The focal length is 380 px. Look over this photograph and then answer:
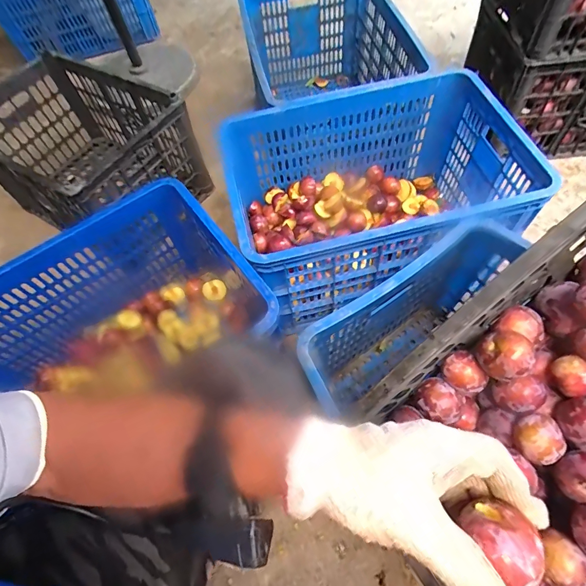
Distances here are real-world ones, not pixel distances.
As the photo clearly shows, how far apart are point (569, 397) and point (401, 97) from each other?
27.19 inches

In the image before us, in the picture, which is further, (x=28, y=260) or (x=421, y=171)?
(x=421, y=171)

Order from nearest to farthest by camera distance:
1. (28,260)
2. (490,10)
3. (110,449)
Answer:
(110,449)
(28,260)
(490,10)

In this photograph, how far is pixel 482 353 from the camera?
42.3 cm

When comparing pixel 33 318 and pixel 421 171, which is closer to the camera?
pixel 33 318

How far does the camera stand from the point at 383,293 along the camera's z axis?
0.55 m

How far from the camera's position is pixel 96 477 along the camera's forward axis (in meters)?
0.28

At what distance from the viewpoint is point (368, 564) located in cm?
65.2

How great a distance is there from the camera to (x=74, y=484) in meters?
0.28

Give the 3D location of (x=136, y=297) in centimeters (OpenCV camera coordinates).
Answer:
(-34.3, 1.0, 83.6)

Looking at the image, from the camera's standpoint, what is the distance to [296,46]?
1.26m

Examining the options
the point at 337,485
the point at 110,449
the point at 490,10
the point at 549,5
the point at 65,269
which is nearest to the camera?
the point at 337,485

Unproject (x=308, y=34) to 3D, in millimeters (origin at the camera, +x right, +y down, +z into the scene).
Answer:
(49, -839, 1239)

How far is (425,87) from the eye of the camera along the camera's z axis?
0.83m

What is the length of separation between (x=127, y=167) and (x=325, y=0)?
83.2cm

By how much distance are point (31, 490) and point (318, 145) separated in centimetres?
81.9

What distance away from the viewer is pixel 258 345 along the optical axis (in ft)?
3.05

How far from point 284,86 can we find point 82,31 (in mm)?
653

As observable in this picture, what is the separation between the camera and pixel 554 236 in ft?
1.08

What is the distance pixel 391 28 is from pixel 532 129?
46.7 centimetres

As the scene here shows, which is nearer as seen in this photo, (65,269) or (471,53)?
(65,269)

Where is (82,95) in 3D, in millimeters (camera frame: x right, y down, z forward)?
(-521, -488, 943)

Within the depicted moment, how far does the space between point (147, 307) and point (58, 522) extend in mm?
584
